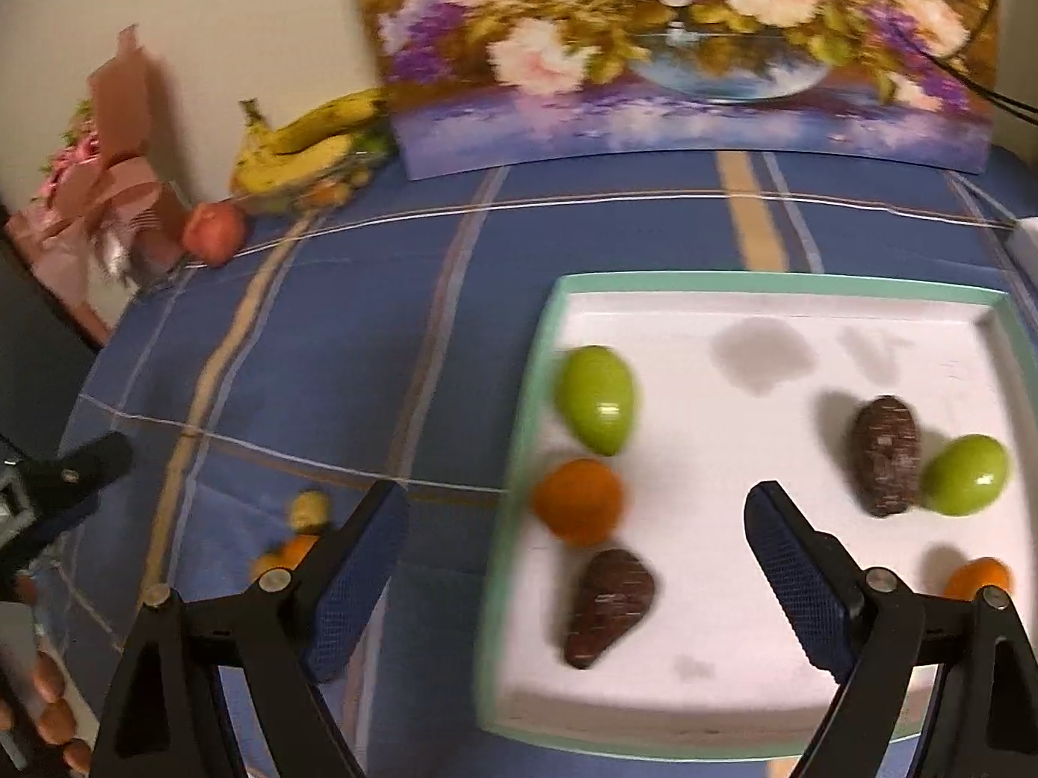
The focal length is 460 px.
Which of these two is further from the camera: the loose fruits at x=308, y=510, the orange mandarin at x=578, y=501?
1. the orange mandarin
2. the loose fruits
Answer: 2
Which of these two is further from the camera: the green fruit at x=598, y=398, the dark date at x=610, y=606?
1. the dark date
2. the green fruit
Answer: 2
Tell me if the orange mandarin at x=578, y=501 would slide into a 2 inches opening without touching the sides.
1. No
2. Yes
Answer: 2
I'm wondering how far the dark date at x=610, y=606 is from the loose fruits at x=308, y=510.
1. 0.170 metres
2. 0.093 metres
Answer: 1
